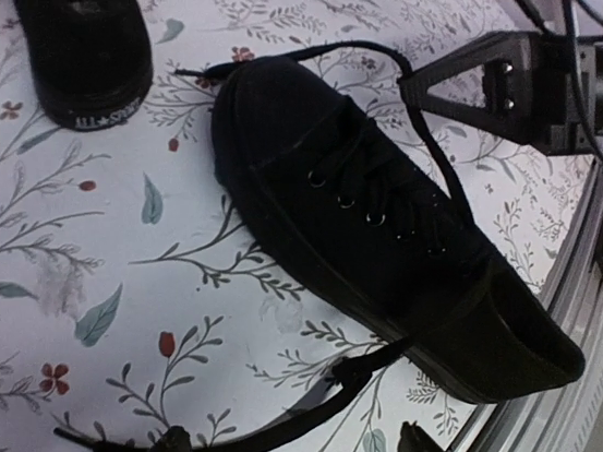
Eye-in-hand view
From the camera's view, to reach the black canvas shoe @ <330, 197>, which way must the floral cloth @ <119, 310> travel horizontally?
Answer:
right
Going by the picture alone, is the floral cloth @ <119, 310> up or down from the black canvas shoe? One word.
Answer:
down
